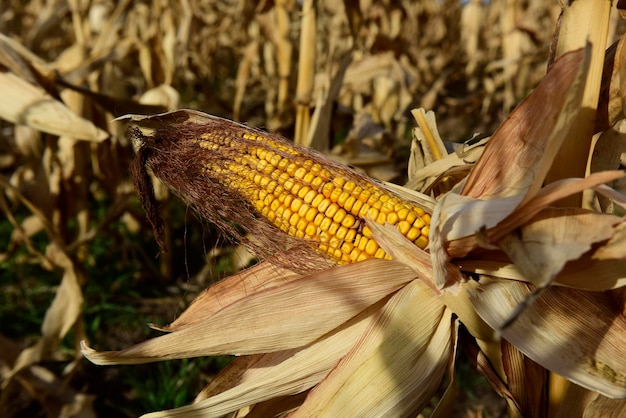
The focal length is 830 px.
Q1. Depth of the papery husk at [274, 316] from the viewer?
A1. 46.1 centimeters

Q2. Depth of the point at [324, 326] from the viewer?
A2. 45.9 centimeters

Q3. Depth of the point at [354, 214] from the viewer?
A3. 48.3 centimeters

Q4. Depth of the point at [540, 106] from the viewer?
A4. 42.0 centimeters

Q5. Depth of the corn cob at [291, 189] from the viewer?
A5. 49.7 centimeters

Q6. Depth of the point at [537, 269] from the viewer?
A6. 38.9 centimeters

